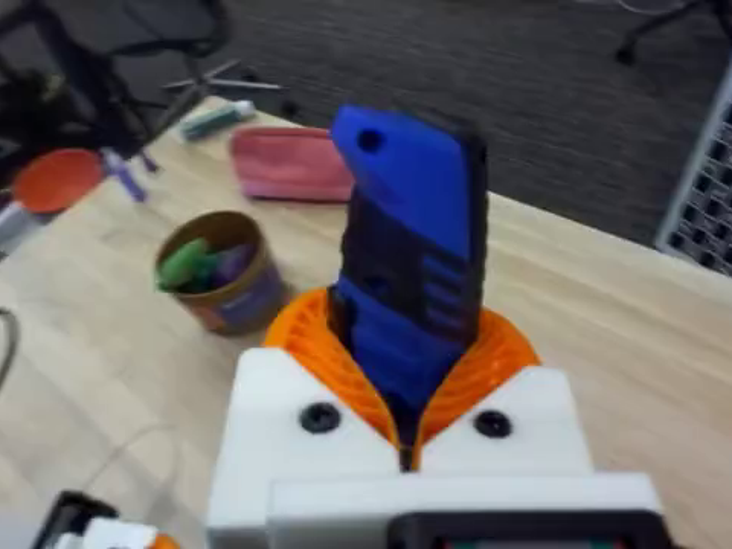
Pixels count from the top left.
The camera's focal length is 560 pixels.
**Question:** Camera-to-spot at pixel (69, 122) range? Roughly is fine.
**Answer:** Approximately 268 centimetres.

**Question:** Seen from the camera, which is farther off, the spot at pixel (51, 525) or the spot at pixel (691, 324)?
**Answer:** The spot at pixel (691, 324) is more distant.

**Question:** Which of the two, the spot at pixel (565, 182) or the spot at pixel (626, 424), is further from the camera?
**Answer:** Farther: the spot at pixel (565, 182)

